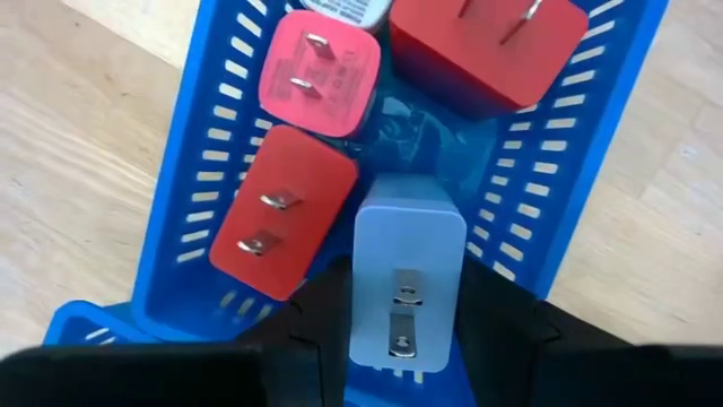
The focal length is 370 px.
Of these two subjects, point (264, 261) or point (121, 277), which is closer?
point (264, 261)

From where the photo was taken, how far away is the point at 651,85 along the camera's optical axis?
0.143 metres

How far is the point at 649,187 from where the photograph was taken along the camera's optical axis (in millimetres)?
149

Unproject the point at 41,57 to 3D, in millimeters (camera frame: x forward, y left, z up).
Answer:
(156, 139, 64)

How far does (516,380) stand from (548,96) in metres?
0.091

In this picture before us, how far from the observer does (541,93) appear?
9.2cm

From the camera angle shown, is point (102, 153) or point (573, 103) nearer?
point (573, 103)

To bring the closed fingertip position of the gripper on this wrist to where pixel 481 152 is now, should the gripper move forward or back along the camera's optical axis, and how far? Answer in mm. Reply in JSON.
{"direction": "forward", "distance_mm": 41}

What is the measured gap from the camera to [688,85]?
0.142 meters

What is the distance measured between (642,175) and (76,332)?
0.214m

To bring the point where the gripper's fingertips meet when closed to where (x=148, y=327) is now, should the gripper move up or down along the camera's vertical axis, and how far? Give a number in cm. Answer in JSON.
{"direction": "down", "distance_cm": 1.8}

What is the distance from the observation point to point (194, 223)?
11.5cm

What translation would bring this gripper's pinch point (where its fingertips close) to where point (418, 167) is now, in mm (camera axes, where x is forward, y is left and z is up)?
(43, -13, 34)

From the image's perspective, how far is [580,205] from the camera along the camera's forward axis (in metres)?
0.096

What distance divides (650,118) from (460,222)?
116 millimetres

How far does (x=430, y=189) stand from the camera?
0.376 feet

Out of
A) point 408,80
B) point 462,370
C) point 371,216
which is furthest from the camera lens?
point 408,80

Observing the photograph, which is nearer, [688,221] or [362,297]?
[362,297]

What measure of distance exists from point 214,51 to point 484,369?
10.5 centimetres

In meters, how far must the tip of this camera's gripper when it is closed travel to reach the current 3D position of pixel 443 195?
0.025

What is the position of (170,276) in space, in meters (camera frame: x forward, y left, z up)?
(0.111, 0.059, -0.022)

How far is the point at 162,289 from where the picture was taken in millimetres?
110

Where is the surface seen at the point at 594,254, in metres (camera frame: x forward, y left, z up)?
(0.154, -0.099, -0.021)

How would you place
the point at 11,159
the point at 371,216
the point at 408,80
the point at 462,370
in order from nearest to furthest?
the point at 371,216 < the point at 462,370 < the point at 408,80 < the point at 11,159

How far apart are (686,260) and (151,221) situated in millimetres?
204

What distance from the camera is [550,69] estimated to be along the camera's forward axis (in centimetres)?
9.1

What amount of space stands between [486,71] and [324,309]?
0.231 feet
